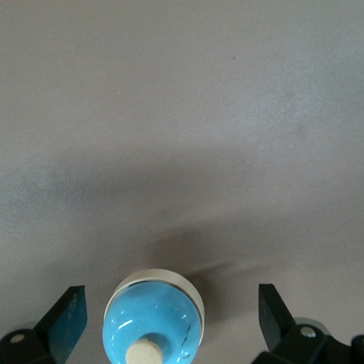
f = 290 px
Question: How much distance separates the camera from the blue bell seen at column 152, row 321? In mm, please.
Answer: I'd estimate 159 millimeters.

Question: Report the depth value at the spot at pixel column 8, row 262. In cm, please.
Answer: The depth is 20.1 centimeters.

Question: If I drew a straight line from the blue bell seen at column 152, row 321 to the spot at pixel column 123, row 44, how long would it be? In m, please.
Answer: Estimated: 0.163 meters.

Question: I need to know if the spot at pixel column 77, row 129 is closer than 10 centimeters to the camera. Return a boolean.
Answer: false

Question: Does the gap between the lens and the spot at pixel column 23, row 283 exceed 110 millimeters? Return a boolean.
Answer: true

